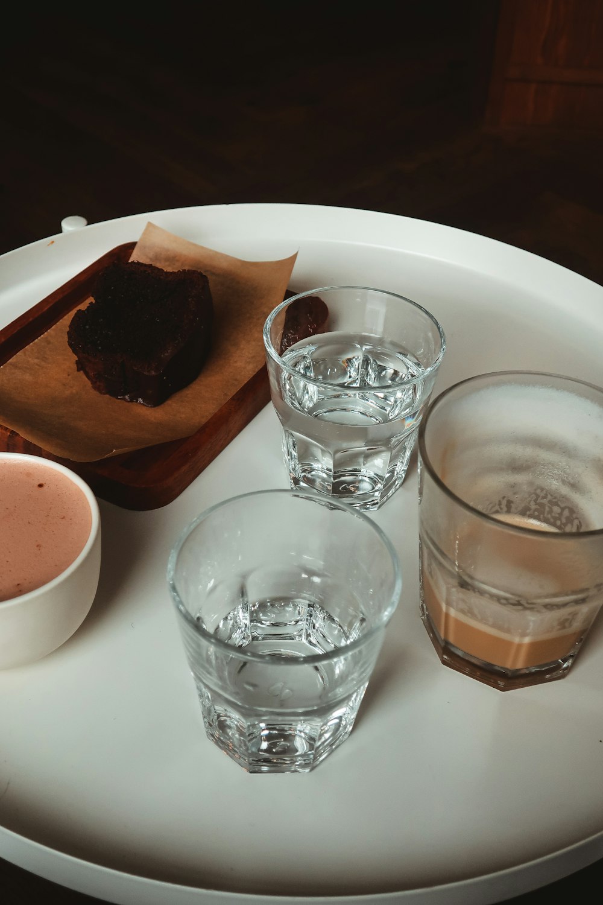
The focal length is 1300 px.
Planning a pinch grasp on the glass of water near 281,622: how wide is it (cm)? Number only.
6.7
